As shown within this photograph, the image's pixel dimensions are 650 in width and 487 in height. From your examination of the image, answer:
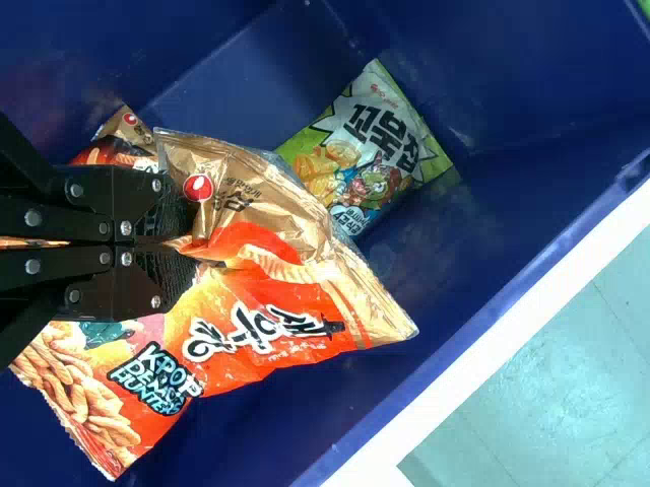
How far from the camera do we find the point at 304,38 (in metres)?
0.277

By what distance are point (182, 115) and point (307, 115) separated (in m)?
0.084

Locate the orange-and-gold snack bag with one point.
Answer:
(279, 298)

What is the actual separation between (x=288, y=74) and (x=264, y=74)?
0.055 ft

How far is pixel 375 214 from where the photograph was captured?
0.272 m

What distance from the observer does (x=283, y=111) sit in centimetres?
27.9

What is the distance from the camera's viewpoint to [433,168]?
27.5cm

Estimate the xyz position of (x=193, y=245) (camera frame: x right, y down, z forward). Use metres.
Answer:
(-0.045, 0.001, 0.132)

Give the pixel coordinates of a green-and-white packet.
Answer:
[372,153]

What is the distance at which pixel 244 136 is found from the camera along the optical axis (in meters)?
0.275

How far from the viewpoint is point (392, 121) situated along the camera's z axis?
26.5 centimetres

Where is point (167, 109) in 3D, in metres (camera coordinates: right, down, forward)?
(-0.109, -0.089, 0.267)

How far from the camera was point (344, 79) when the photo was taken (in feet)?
0.924

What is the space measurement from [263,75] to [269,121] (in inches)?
1.23

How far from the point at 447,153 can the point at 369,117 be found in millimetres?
62

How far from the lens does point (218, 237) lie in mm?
132
